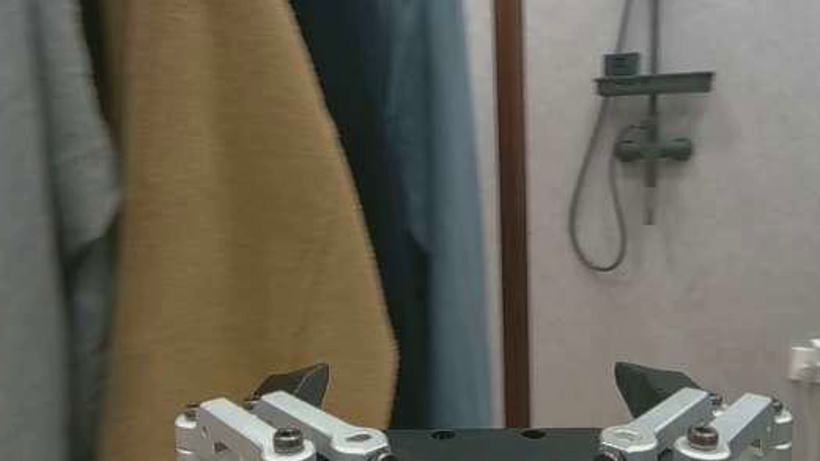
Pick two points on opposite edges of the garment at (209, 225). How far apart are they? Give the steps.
Real size: about 13.2 cm
Opposite edges: (122, 224), (365, 227)
Size in the image = sqrt((365 - 122)^2 + (227 - 224)^2) = 243 px
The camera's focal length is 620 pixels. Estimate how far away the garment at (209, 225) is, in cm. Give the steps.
Distance = focal length * real size / size in the image = 620 * 13.2 / 243 = 33.7 cm
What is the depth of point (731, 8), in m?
1.511
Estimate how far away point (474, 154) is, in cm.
54.7
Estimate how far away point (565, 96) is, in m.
1.680
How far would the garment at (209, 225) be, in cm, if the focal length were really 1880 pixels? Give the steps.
Distance = focal length * real size / size in the image = 1880 * 13.2 / 243 = 102.1 cm
